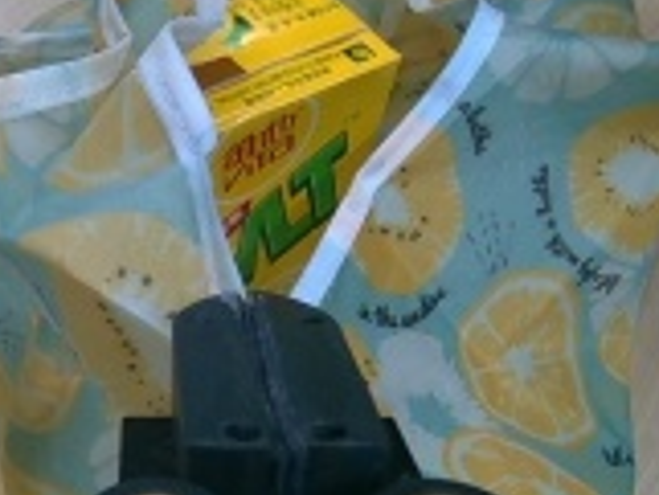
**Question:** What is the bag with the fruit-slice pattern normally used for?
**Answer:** It is used for carrying things such as shopping.

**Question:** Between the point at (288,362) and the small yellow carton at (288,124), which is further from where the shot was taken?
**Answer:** The small yellow carton at (288,124) is deeper.

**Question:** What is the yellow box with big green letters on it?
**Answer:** A drink carton

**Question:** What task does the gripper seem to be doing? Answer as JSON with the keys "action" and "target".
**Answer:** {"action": "grasp", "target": "white straps"}

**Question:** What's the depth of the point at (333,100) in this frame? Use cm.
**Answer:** 22.0 cm.

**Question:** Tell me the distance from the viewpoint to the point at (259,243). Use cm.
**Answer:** Close to 24.8 cm.

